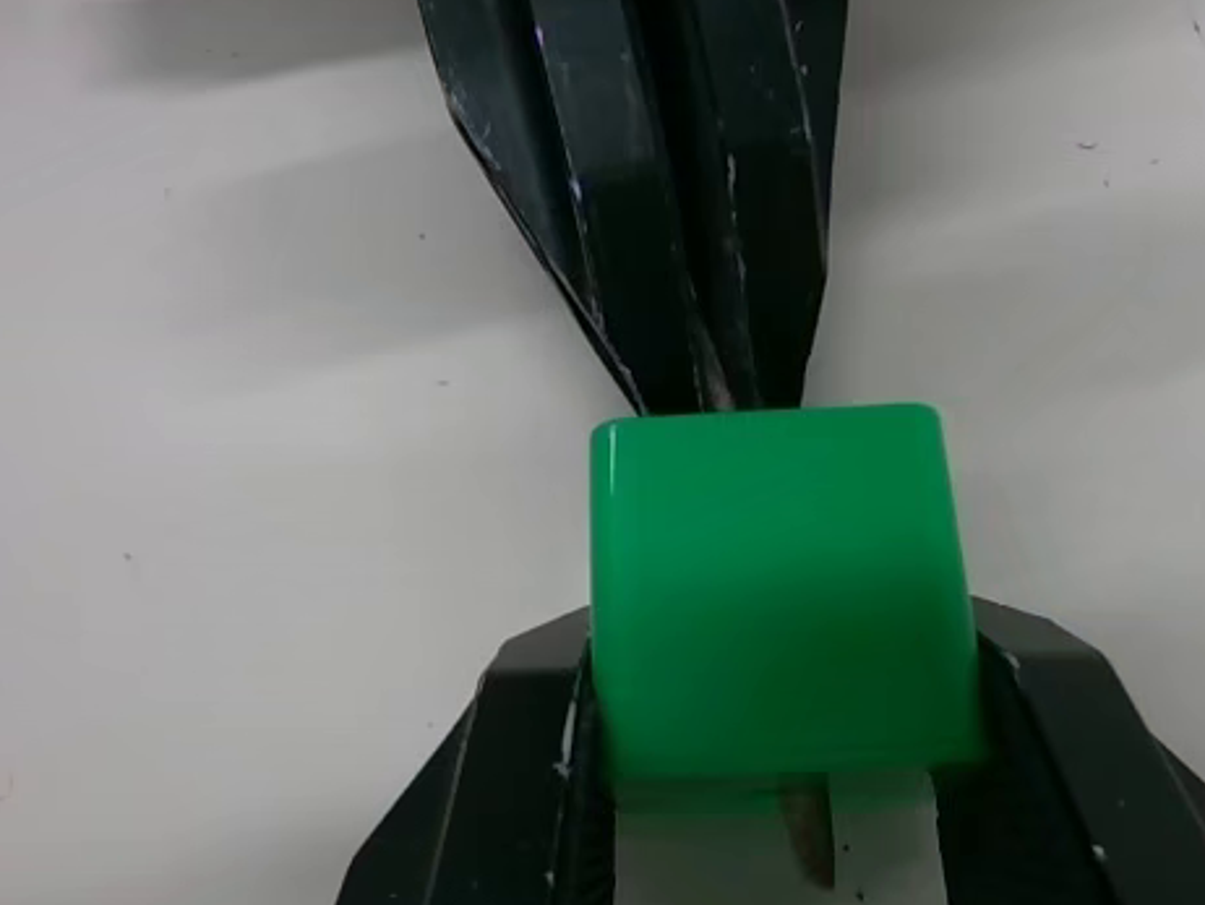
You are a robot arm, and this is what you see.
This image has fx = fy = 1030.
Let's figure out how wide the lime green block at (783,640) is. (in cm) Round it.

Around 3 cm.

Depth reading at the lime green block at (783,640)? (in cm) Round it.

Around 7 cm.

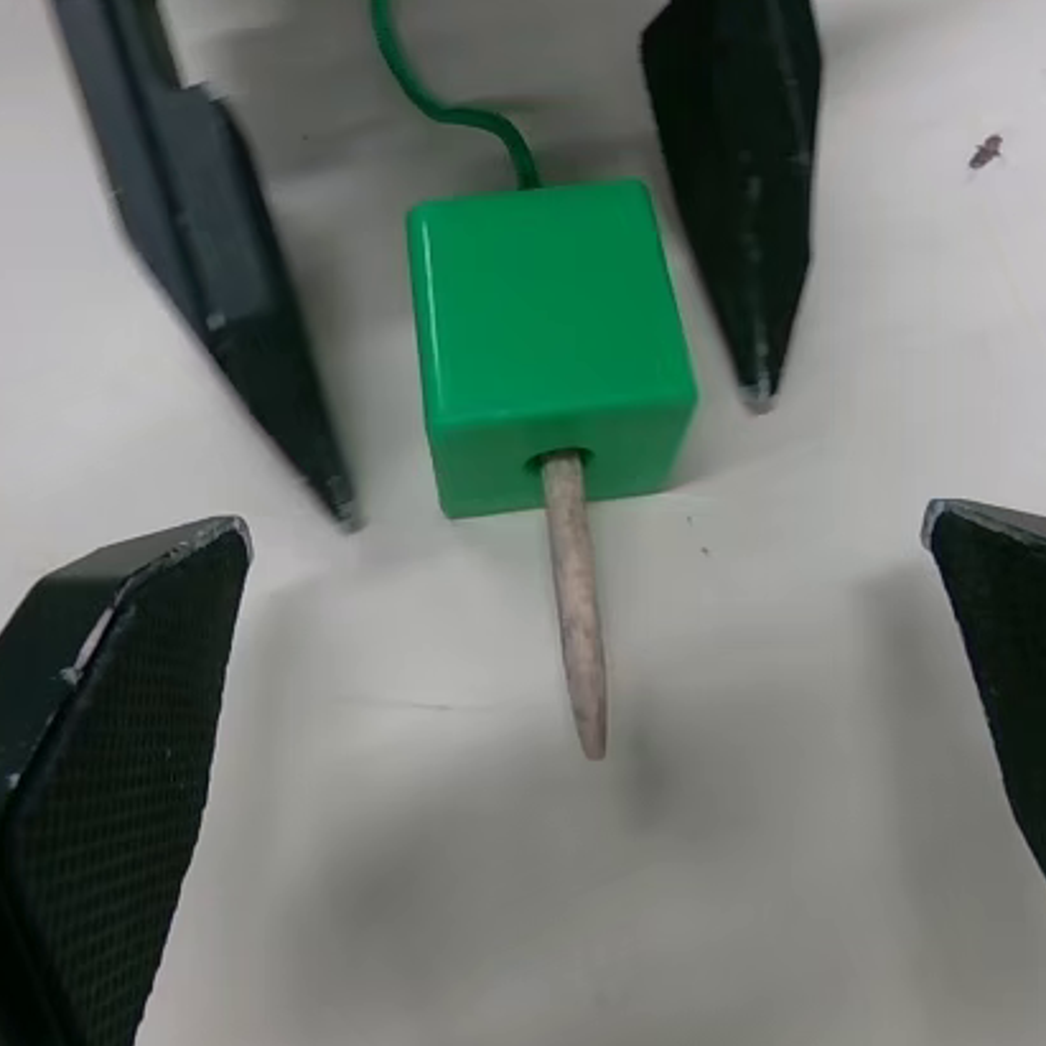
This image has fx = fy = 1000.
Let's figure out how wide the green block at (548,316) is. (in cm) Round it.

Around 3 cm.

Depth reading at the green block at (548,316)? (in cm) Round it.

Around 11 cm.

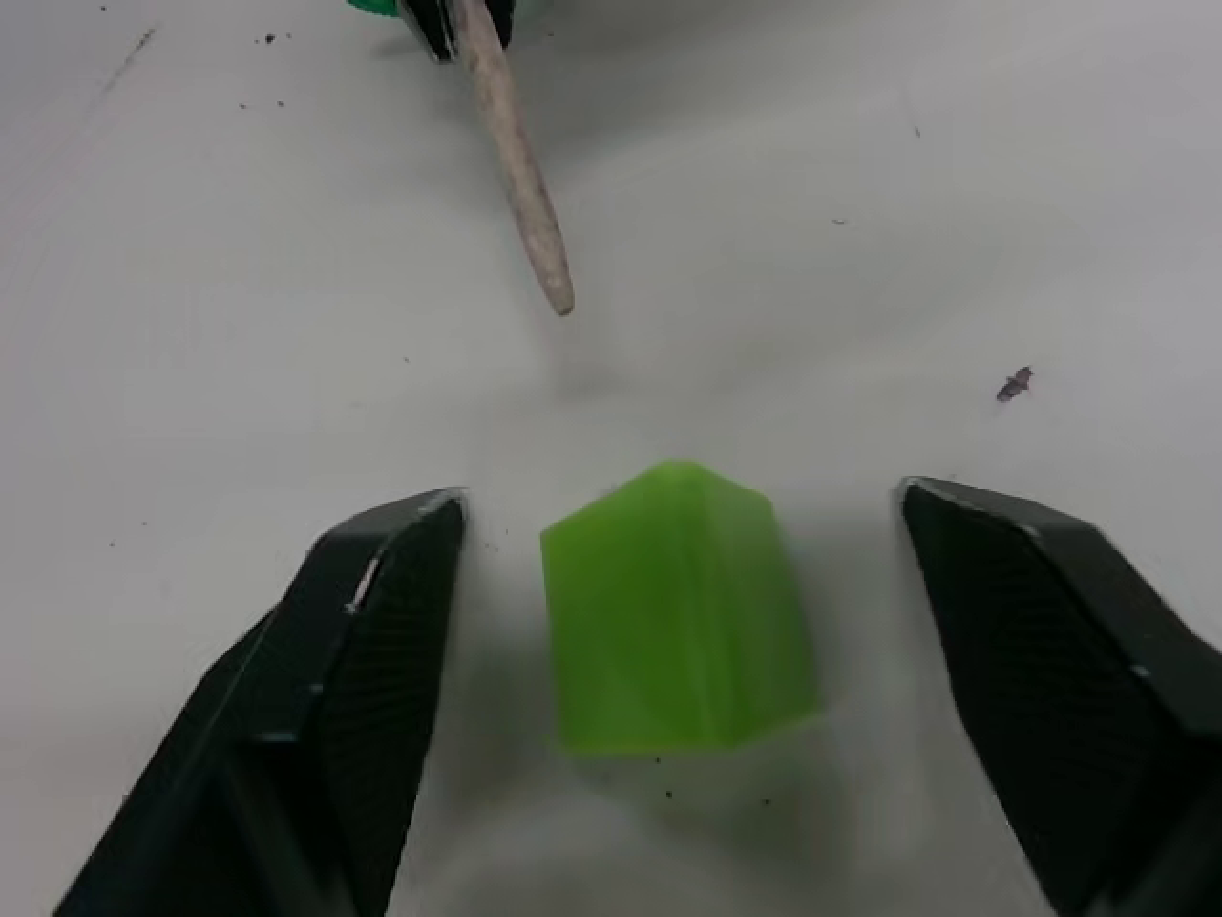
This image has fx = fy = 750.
Depth reading at the lime green block at (680,640)? (in cm) Round it.

Around 8 cm.

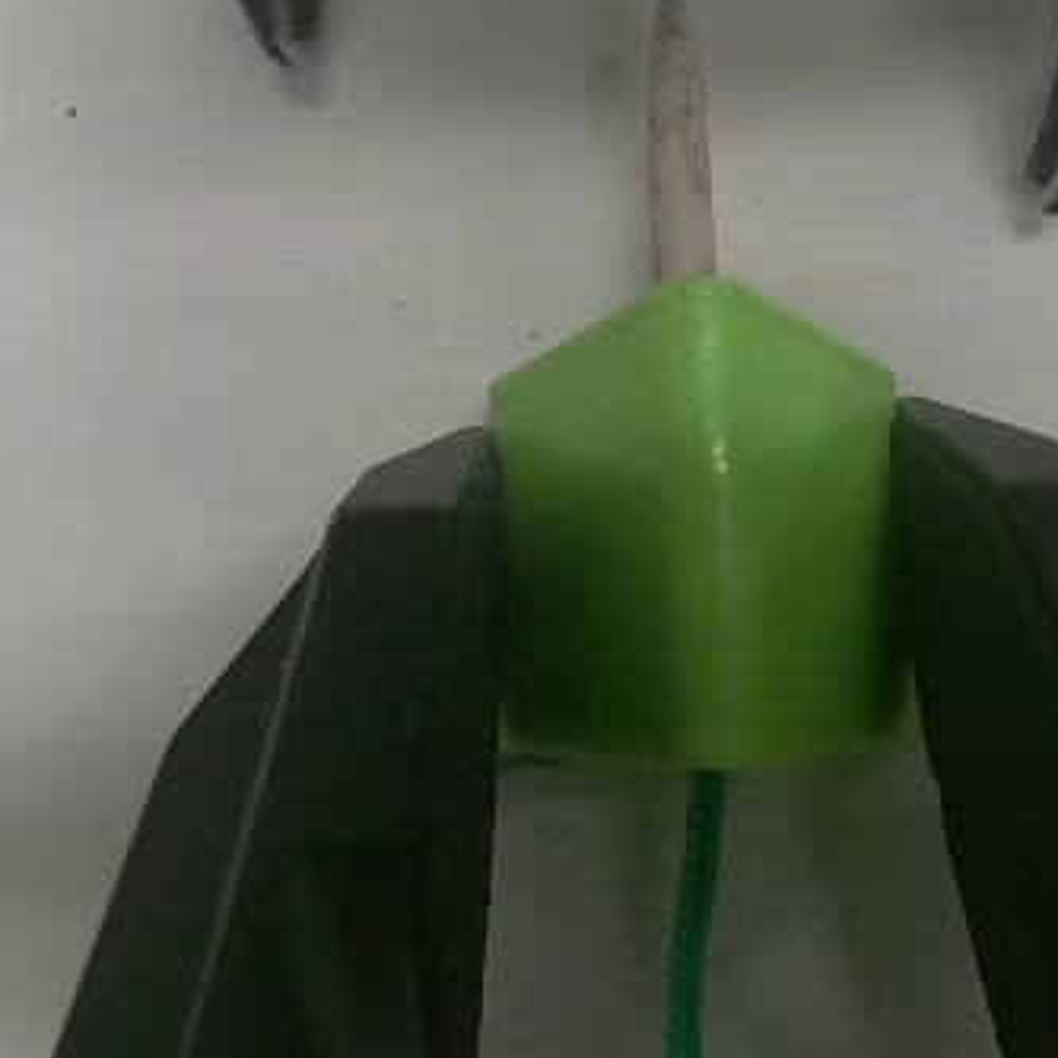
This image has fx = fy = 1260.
Depth reading at the lime green block at (694,449)? (in cm) Round it.

Around 8 cm.

